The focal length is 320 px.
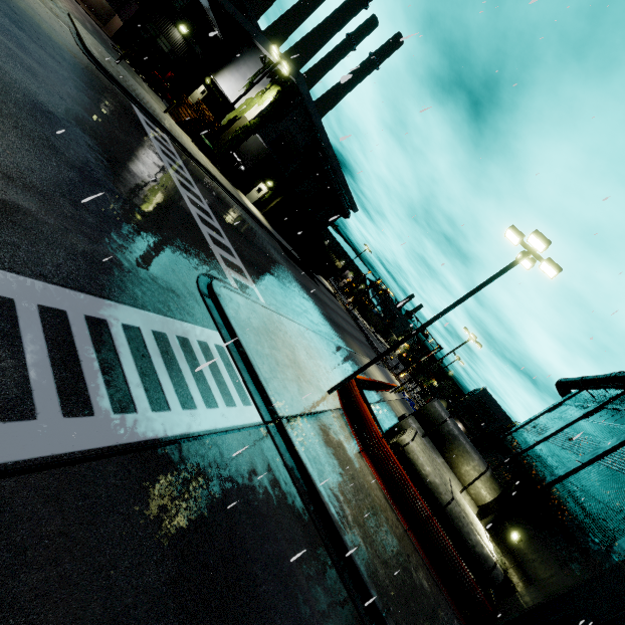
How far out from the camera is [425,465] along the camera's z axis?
1304cm

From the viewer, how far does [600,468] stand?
15.4 meters

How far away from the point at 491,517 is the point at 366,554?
40.5 feet

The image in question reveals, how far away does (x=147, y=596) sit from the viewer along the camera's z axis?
11.7 ft

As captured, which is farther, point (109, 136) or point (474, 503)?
point (474, 503)

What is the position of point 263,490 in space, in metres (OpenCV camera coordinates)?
(-0.99, 3.58, 6.46)

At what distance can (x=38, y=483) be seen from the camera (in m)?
3.38

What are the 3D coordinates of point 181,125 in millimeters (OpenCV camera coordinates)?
(-11502, -16398, 28037)

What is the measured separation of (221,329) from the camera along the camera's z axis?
30.8 ft

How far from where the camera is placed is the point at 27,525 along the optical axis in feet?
10.2

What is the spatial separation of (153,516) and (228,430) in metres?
2.61

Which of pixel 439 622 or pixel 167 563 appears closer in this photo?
pixel 167 563

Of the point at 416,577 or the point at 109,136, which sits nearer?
the point at 416,577

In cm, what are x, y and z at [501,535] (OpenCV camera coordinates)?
(905, 1066, 1547)

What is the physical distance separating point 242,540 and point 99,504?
2.46 meters

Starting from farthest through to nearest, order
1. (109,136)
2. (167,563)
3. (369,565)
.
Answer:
(109,136)
(369,565)
(167,563)

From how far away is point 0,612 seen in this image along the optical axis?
2.62m

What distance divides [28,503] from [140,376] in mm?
2514

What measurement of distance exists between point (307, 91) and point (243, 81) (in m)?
6.87

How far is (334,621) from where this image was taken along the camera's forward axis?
5.81 metres

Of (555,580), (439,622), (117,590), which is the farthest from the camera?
(555,580)

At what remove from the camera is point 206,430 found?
615cm

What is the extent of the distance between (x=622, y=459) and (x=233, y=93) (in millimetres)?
38293
